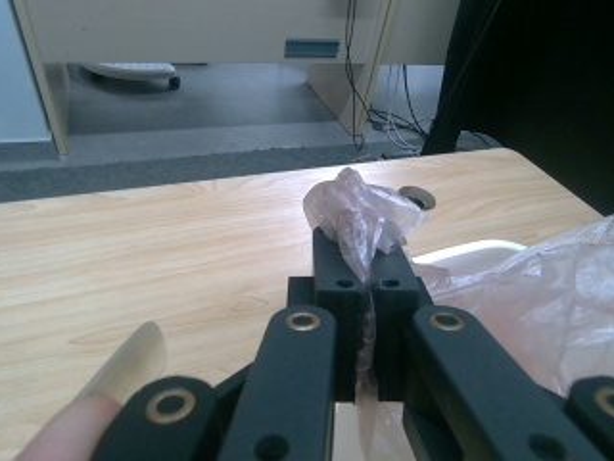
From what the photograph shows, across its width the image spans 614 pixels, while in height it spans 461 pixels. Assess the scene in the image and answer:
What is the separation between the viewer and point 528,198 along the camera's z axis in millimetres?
564

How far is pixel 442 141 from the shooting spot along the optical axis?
5.233 feet

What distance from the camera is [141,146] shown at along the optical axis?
152.7 cm

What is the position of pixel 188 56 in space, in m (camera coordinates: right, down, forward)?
(-0.395, -0.581, 1.390)

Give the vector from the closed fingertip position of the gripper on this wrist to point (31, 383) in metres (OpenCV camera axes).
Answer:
(-0.200, 0.098, 0.172)

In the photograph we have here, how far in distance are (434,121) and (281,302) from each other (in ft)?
4.67

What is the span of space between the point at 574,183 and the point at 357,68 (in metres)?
0.89

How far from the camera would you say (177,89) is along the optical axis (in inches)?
75.13

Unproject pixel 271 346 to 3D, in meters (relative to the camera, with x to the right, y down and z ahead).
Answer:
(-0.006, 0.019, 0.067)

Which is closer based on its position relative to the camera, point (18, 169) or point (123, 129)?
point (18, 169)

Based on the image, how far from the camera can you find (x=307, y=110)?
1.95 m

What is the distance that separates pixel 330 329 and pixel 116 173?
1484 millimetres

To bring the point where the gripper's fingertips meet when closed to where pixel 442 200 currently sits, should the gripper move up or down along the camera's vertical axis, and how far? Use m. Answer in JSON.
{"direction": "up", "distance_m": 0.045}

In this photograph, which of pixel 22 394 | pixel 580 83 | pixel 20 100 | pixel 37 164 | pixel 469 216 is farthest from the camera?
pixel 37 164

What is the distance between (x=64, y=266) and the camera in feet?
1.19

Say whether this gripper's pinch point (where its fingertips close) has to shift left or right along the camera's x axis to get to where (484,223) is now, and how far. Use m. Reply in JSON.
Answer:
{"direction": "right", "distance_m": 0.206}

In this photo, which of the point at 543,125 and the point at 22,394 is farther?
the point at 543,125

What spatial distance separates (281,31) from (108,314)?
4.388 ft

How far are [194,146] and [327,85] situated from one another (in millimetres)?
744

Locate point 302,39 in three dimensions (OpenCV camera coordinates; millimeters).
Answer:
(-17, -679, 1479)

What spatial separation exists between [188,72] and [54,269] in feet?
6.28

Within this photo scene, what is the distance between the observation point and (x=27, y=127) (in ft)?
4.34

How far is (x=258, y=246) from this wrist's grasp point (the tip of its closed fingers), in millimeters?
309

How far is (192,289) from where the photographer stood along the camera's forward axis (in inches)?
14.39

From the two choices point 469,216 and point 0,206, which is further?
point 469,216

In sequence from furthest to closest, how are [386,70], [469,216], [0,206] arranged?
[386,70]
[469,216]
[0,206]

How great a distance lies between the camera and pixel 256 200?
18.57 inches
